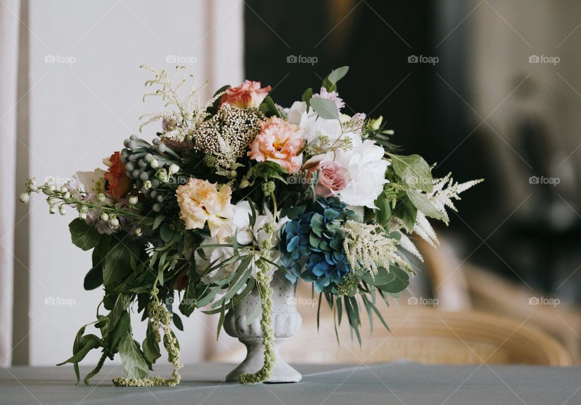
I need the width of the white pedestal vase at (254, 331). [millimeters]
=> about 97 mm
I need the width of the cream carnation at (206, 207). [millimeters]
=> about 72 mm
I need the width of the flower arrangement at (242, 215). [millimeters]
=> about 511 mm
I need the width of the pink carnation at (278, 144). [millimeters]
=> about 61 mm
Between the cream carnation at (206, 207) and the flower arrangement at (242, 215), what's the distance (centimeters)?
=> about 5.5 cm
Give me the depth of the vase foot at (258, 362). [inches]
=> about 50.6 in
